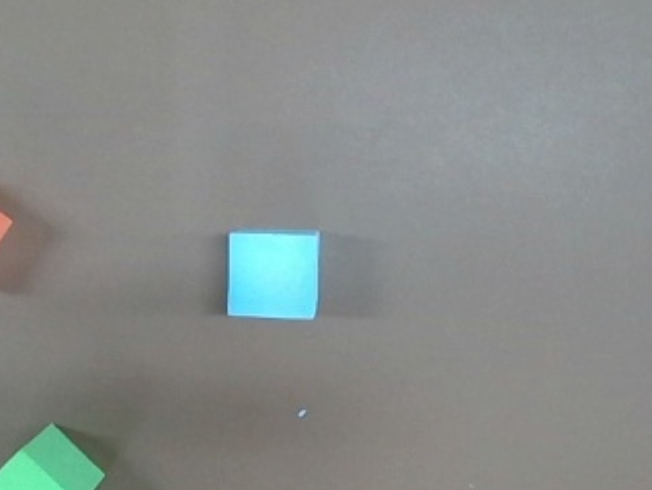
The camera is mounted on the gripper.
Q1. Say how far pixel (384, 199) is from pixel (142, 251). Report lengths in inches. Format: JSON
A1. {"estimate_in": 7.4}

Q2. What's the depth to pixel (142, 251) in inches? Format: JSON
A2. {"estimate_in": 24.2}

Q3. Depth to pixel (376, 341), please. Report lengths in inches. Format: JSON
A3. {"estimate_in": 24.1}

